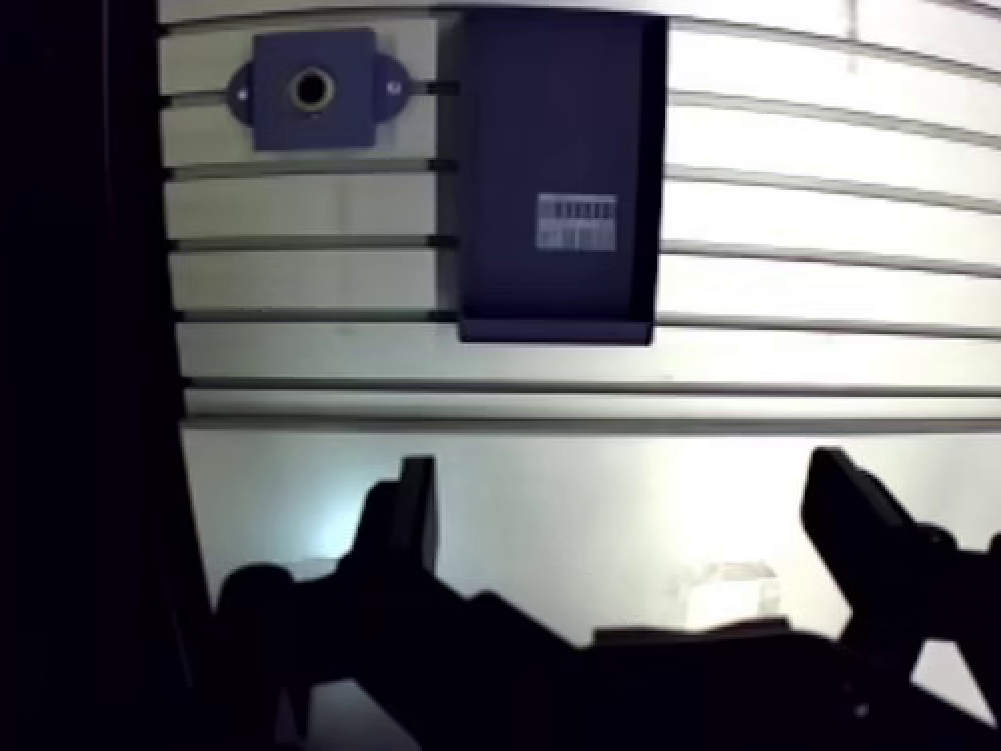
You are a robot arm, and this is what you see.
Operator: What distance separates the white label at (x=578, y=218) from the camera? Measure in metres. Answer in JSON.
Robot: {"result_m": 0.481}
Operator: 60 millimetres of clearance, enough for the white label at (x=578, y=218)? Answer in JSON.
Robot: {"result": true}
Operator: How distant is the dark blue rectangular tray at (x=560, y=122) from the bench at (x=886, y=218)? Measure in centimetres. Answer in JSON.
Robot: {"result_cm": 24.3}
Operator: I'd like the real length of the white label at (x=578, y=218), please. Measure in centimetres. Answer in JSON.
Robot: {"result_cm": 5.2}
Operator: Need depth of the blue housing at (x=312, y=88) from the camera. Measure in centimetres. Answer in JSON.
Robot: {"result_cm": 43.9}
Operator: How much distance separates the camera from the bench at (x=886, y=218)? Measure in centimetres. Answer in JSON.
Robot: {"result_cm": 48.5}
